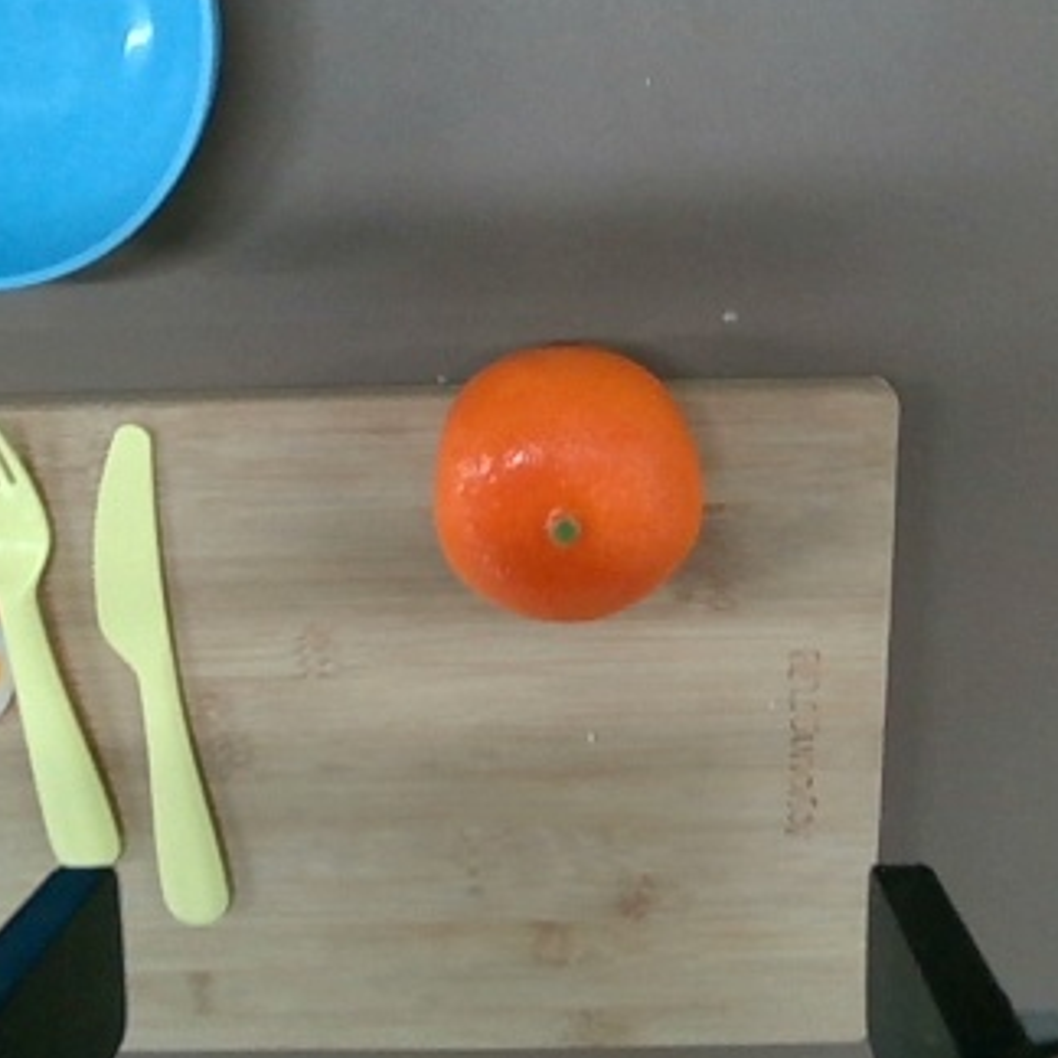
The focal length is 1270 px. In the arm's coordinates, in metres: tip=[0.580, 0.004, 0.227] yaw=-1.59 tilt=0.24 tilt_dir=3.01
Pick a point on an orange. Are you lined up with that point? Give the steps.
Orange: pixel (573, 491)
Where the gripper would land: (554, 451)
Error right in the picture: about 0.004 m
Error up in the picture: about -0.011 m
Picture right, in the arm's axes = (cos(yaw), sin(yaw)) = (cos(-1.59), sin(-1.59)) = (-0.019, -1.000)
Picture up, in the arm's axes = (-sin(yaw), cos(yaw)) = (1.000, -0.019)
Move = error right * picture right + error up * picture up = 0.004 * (-0.019, -1.000) + (-0.011) * (1.000, -0.019) = (-0.011, -0.004) m
Goal = tip + move = (0.580, 0.004) + (-0.011, -0.004) = (0.569, 0.000) m
Length of the move = sqrt((-0.011)^2 + (-0.004)^2) = 0.012 m
Lined up (within 0.02 m)? 0.012 < 0.02, so yes
